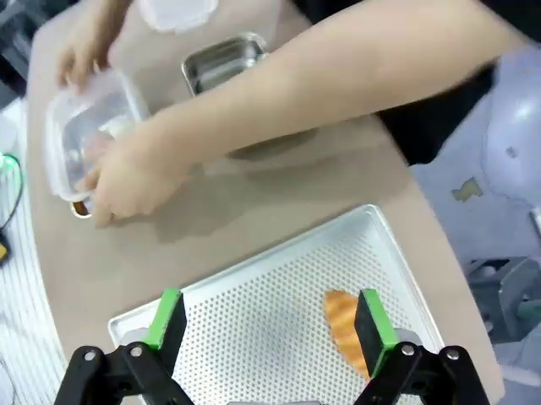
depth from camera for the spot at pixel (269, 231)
405 mm
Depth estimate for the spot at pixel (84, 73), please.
348 mm
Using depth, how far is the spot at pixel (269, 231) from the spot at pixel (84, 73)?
351 mm
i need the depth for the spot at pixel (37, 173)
437 mm
